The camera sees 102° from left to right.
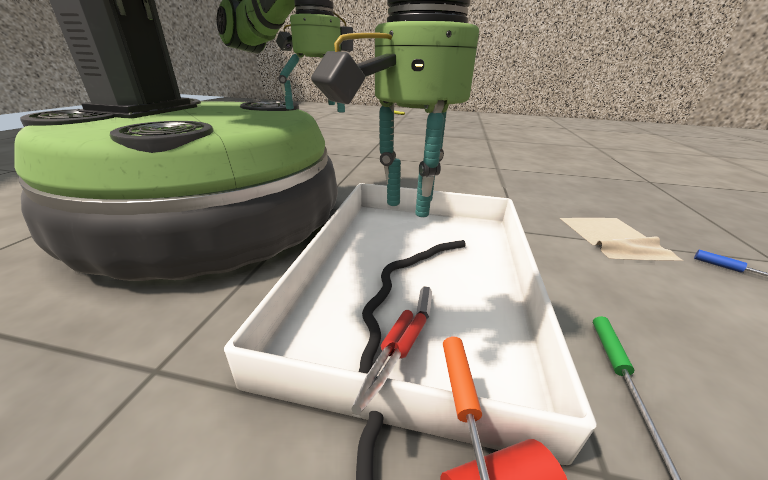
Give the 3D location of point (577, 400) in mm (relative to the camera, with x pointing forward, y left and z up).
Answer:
(303, -189, -157)

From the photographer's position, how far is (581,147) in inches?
60.67

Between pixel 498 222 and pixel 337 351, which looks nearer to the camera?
pixel 337 351

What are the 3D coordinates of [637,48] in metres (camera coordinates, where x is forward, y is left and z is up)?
(2.120, -1.729, 1.306)

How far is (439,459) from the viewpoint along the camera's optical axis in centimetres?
31.6

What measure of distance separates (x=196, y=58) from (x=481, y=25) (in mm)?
2430

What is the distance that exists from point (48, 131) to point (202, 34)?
9.460ft

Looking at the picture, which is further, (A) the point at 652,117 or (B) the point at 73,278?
(A) the point at 652,117

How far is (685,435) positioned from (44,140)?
90.7cm

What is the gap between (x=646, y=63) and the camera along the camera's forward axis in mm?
2148

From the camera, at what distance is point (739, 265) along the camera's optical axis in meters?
0.62

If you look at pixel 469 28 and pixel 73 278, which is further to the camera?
pixel 73 278

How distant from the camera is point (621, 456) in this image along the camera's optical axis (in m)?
0.32

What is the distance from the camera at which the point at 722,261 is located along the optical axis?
63.2 centimetres

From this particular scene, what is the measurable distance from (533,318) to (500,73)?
2433 mm

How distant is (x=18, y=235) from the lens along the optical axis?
66.6 centimetres

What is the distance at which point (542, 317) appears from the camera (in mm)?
422

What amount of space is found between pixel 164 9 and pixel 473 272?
11.490ft

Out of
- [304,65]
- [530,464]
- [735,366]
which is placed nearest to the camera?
[530,464]

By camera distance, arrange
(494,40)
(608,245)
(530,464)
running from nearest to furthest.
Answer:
(530,464), (608,245), (494,40)

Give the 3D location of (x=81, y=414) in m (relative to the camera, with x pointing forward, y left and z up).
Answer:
(0.344, 0.335, -0.193)

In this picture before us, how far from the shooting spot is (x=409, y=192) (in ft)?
2.55

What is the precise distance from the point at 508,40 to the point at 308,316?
2568 mm
